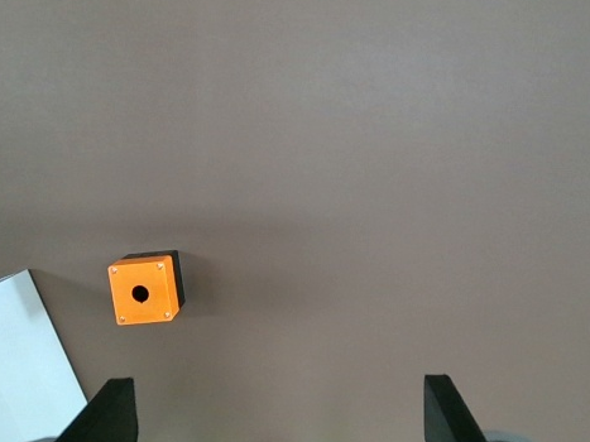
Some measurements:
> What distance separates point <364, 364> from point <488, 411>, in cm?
Estimated: 19.2 cm.
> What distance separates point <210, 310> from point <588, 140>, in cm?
Estimated: 55.4 cm.
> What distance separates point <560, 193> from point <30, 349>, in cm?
Estimated: 71.6 cm.
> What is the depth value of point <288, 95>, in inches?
About 24.8 in.
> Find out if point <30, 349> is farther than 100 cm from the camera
no
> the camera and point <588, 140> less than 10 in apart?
no
